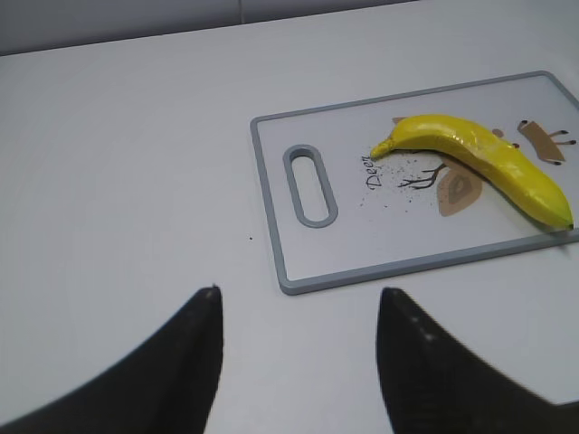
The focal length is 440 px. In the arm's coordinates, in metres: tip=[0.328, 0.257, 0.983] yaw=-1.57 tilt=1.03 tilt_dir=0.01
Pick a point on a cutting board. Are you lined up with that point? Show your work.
Cutting board: at (272, 207)
Going straight down, the gripper lands: below the image
Error right in the image ≈ -0.025 m
Error up in the image ≈ 0.215 m
Image right, in the arm's axes = (cos(yaw), sin(yaw)) = (cos(-1.57), sin(-1.57)) = (0.001, -1.000)
Image up, in the arm's axes = (-sin(yaw), cos(yaw)) = (1.000, 0.001)
Move = error right × image right + error up × image up = -0.025 × (0.001, -1.000) + 0.215 × (1.000, 0.001) = (0.215, 0.025) m
Target = tip + move = (0.328, 0.257) + (0.215, 0.025) = (0.543, 0.282) m
Length of the move = √(0.215² + 0.025²) = 0.216 m
Lined up (within 0.02 m)? 0.216 ≥ 0.02, so no
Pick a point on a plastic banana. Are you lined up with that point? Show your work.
Plastic banana: at (485, 159)
Going straight down, the gripper lands: below the image
Error right in the image ≈ 0.175 m
Error up in the image ≈ 0.246 m
Image right, in the arm's axes = (cos(yaw), sin(yaw)) = (cos(-1.57), sin(-1.57)) = (0.001, -1.000)
Image up, in the arm's axes = (-sin(yaw), cos(yaw)) = (1.000, 0.001)
Move = error right × image right + error up × image up = 0.175 × (0.001, -1.000) + 0.246 × (1.000, 0.001) = (0.246, -0.175) m
Target = tip + move = (0.328, 0.257) + (0.246, -0.175) = (0.574, 0.082) m
Length of the move = √(0.246² + (-0.175)²) = 0.302 m
Lined up (within 0.02 m)? 0.302 ≥ 0.02, so no
